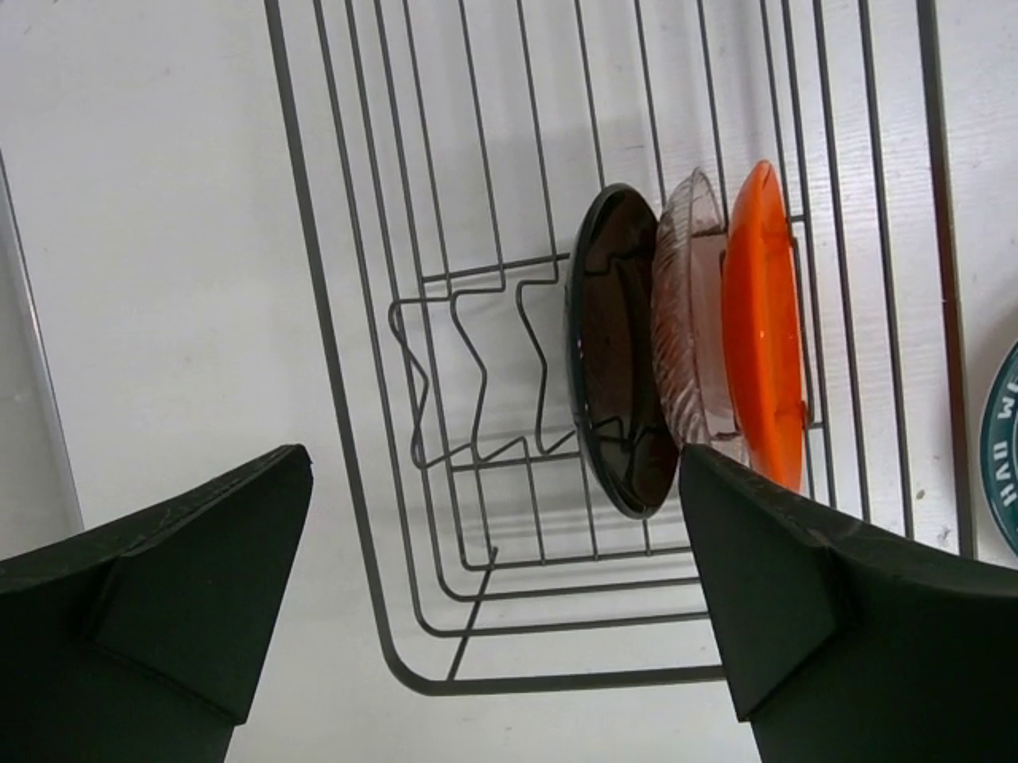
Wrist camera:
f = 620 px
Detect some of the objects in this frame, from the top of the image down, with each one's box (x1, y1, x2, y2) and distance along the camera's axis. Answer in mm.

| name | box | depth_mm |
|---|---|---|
| metal wire dish rack | [266, 0, 973, 695] | 358 |
| orange plate | [722, 161, 805, 491] | 216 |

